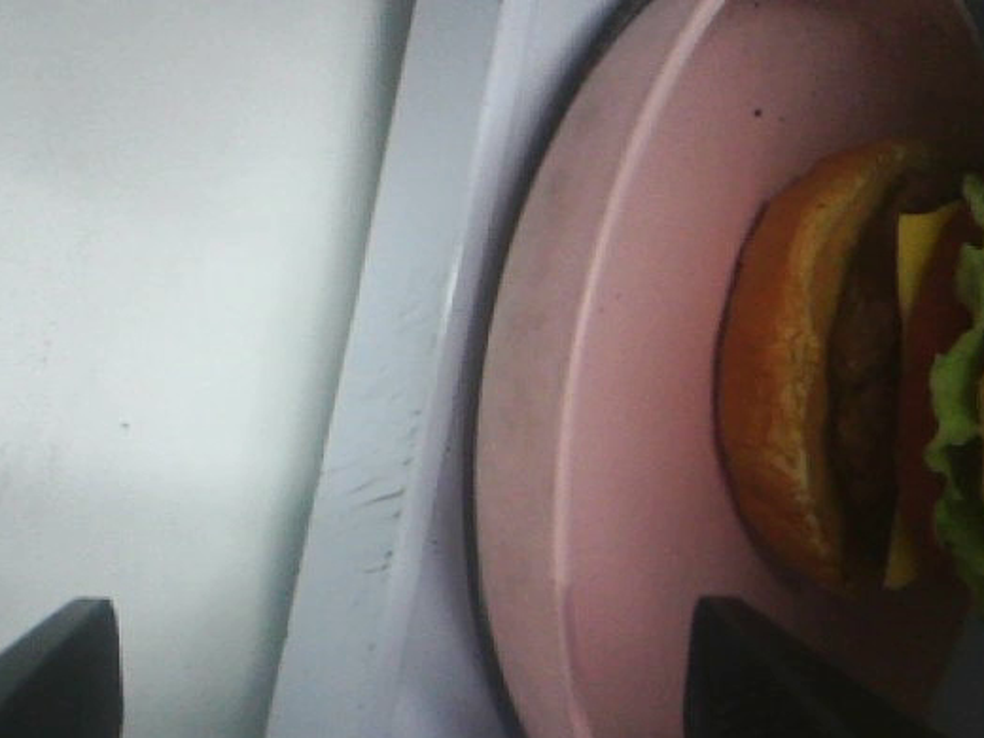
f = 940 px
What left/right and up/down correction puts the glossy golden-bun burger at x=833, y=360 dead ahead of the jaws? right 9.9 centimeters; up 0.7 centimeters
